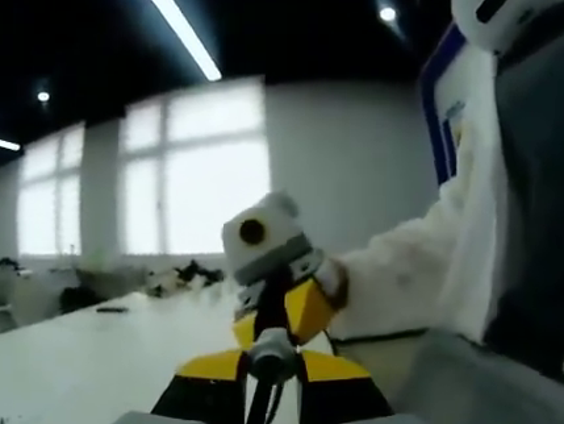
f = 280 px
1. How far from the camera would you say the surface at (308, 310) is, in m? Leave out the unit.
0.15
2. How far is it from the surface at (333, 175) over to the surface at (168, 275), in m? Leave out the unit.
1.64
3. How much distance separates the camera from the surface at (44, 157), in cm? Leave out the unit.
270
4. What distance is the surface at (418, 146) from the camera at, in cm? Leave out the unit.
246
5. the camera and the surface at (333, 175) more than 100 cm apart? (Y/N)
Y
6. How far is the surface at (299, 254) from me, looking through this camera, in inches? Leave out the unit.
10
